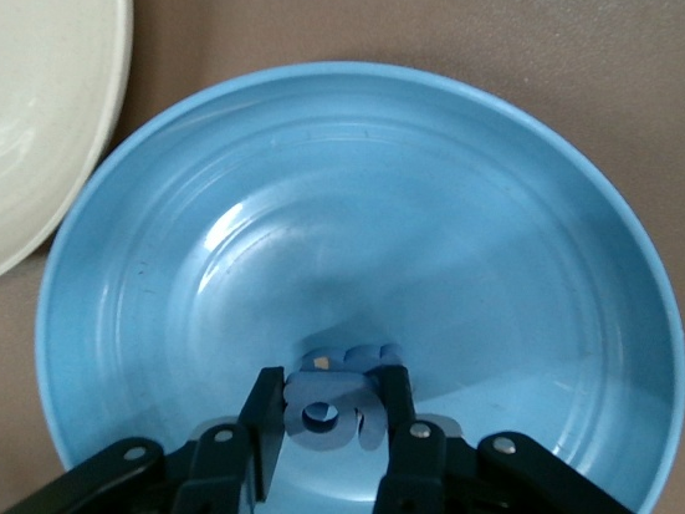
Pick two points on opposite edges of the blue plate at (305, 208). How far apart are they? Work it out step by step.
Physical size ≈ 18.0 cm
Opposite edges: (51, 251), (674, 300)
Apparent size = sqrt((674 - 51)^2 + (300 - 251)^2) = 625 px
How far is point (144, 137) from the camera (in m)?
0.134
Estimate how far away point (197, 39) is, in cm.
15.6
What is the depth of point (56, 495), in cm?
9.5
